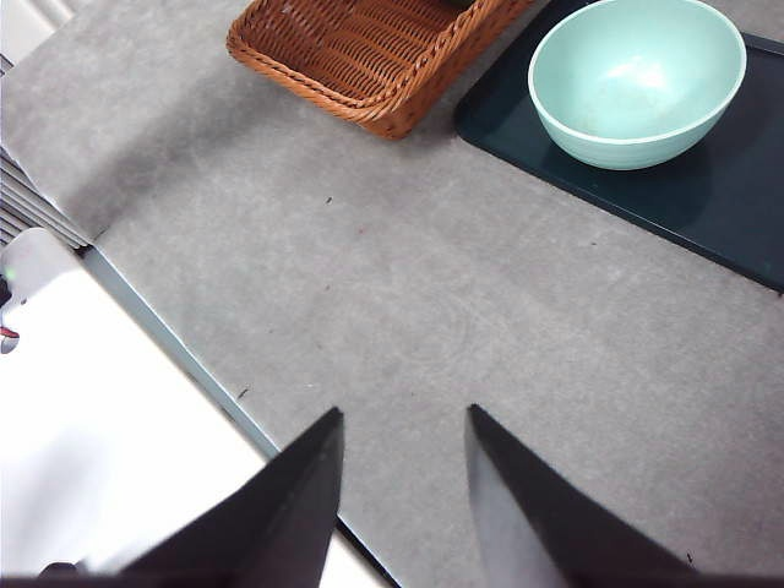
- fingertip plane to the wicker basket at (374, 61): 41 centimeters
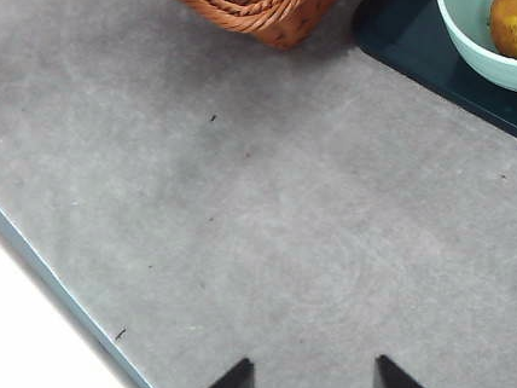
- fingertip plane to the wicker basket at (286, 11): 24 centimeters
